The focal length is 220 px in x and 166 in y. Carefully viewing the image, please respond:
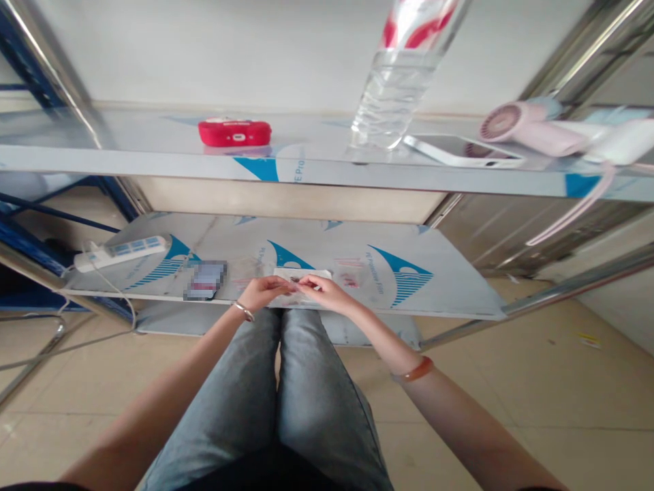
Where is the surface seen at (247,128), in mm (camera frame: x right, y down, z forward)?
(-93, -183, 243)

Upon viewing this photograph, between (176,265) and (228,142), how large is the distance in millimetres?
527

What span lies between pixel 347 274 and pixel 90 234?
125.5cm

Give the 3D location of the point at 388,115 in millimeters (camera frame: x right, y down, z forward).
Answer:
(71, -210, 288)

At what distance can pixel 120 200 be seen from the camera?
69.7 cm

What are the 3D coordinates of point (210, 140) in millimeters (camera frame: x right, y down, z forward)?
(-137, -167, 238)

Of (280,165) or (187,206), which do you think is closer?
(280,165)

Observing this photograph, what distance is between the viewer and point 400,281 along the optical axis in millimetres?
677

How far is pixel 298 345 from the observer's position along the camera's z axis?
472 mm

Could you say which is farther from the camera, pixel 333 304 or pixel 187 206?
pixel 187 206

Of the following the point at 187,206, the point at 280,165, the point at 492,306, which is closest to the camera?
the point at 280,165

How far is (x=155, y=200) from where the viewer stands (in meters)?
0.75

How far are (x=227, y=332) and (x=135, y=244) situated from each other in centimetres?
54.6

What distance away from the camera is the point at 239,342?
0.43m

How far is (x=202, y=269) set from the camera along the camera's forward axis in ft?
1.91

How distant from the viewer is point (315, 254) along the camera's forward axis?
0.72 meters

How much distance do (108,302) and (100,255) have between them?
0.39 m

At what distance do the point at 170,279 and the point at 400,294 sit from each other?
0.63 meters

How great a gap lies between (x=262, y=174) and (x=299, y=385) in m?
0.47

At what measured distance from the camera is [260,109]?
55.9cm

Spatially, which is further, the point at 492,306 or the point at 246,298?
the point at 492,306

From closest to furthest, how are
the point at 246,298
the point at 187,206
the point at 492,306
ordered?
1. the point at 246,298
2. the point at 492,306
3. the point at 187,206

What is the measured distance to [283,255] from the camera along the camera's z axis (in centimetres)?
68.7
